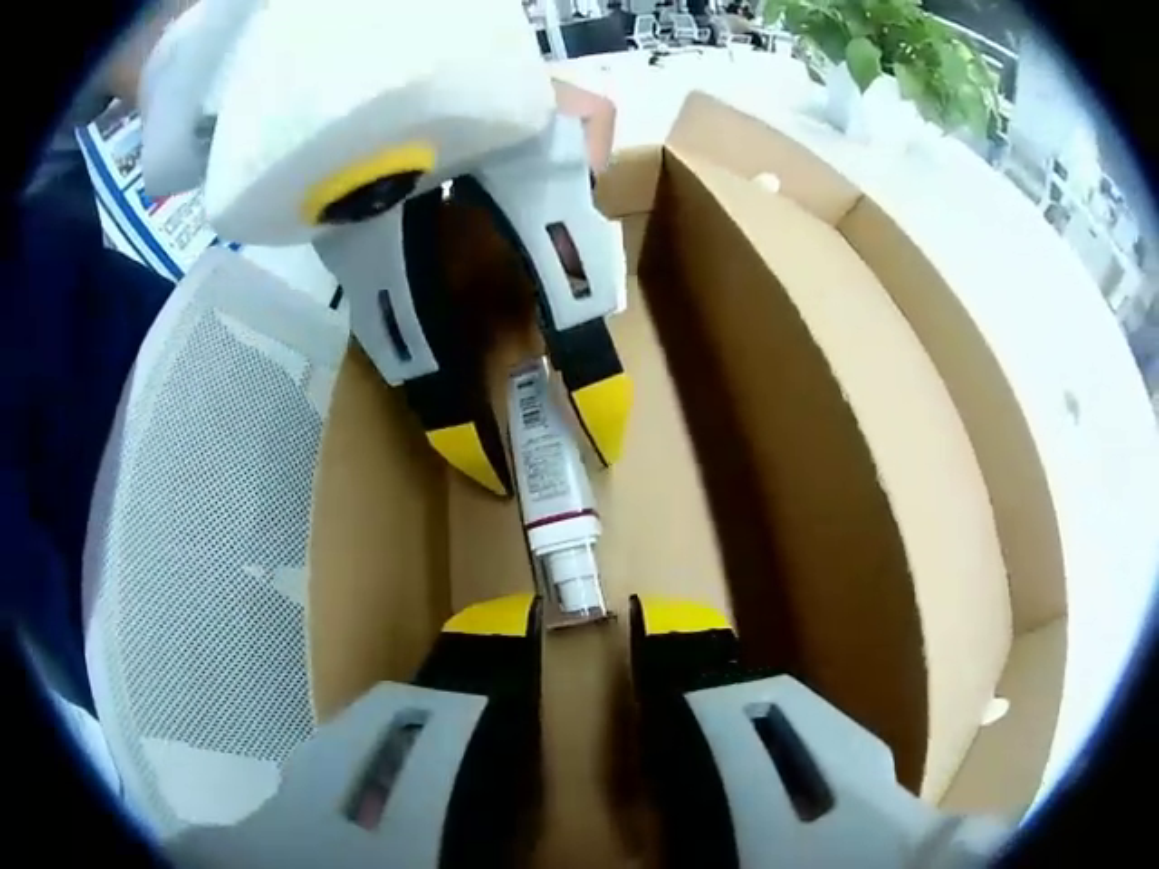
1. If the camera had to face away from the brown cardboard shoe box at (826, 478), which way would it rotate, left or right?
left
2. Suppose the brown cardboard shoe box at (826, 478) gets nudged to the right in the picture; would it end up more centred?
no
